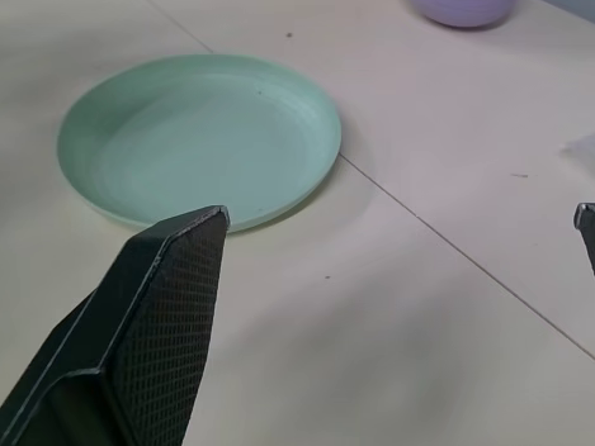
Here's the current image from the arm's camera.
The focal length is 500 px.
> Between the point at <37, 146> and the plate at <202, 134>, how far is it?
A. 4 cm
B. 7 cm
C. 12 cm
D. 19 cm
C. 12 cm
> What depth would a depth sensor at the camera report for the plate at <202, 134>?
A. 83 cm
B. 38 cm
B. 38 cm
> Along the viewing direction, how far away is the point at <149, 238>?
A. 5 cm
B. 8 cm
B. 8 cm
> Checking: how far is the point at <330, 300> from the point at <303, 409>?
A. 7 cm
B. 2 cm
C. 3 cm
A. 7 cm
